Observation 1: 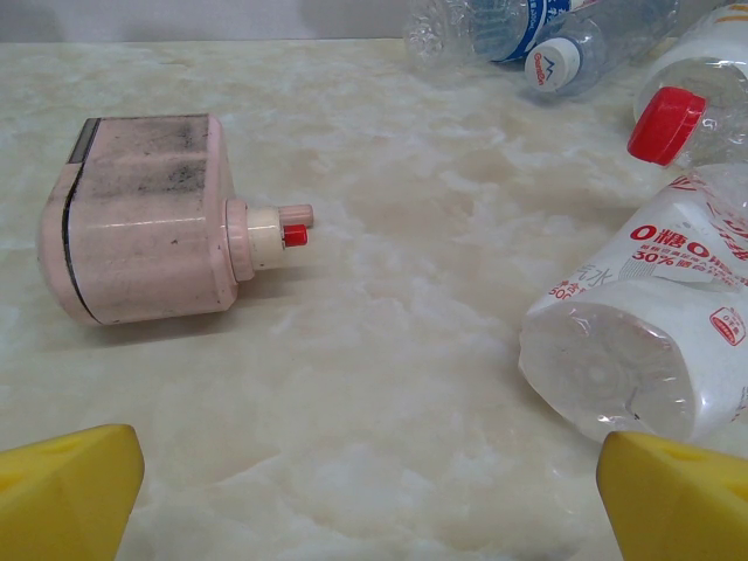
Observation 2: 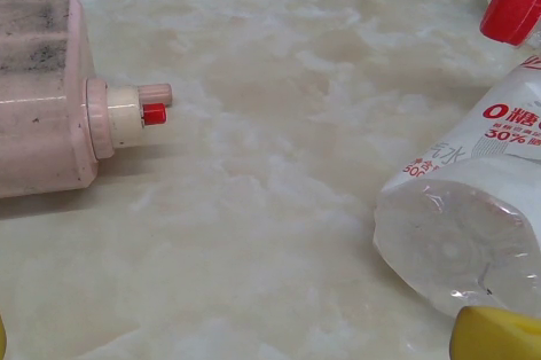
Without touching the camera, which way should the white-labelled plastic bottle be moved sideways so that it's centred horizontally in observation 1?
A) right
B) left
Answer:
B
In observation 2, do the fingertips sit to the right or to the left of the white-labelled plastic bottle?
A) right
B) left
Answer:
B
